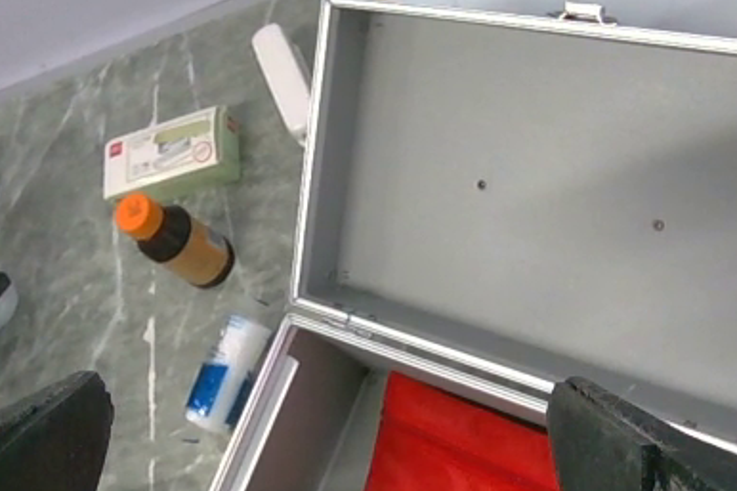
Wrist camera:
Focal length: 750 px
Does reaching the metal case at <657, 214> mean moving the hand left or right?
Options: left | right
=> right
Is the gripper currently to the right of the orange cap at <140, 218>, so that it must move left?
Options: No | Yes
=> Yes
Estimate the distance from the camera to the orange cap at <140, 218>.
Options: 50.2 centimetres | 105.2 centimetres
=> 50.2 centimetres
